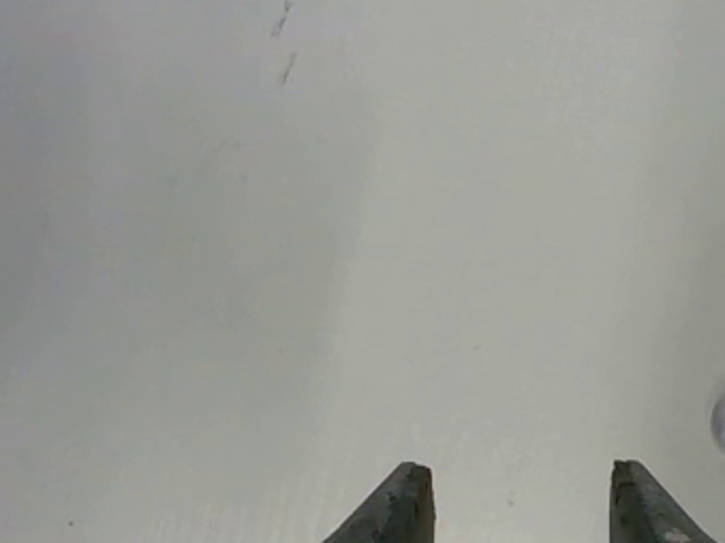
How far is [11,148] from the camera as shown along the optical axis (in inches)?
11.85

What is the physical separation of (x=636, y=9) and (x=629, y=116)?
3.9 cm

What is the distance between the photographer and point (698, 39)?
32.6cm

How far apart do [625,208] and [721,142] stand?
0.149ft

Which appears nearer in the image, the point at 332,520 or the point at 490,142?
the point at 332,520

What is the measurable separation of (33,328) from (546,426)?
0.525 ft

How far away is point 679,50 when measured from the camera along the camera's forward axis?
0.325m

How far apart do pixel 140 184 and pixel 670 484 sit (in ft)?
0.647

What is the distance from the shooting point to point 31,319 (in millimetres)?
294

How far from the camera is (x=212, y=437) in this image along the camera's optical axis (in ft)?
0.959

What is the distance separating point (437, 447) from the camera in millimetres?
297

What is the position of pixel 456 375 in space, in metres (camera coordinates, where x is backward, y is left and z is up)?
(-0.301, -0.031, -0.034)

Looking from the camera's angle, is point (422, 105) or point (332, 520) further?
point (422, 105)

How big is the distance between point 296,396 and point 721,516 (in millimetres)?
151

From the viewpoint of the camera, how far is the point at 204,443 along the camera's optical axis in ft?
0.957

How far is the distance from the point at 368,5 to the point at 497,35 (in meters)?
0.043

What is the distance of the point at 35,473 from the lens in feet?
0.942

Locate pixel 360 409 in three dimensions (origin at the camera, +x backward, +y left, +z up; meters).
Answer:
(-0.297, 0.000, -0.044)

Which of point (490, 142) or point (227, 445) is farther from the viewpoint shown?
point (490, 142)

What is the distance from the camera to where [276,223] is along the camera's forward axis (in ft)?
0.996

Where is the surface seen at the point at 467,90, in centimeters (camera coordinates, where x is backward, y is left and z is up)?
(-31.6, -3.6, 6.0)
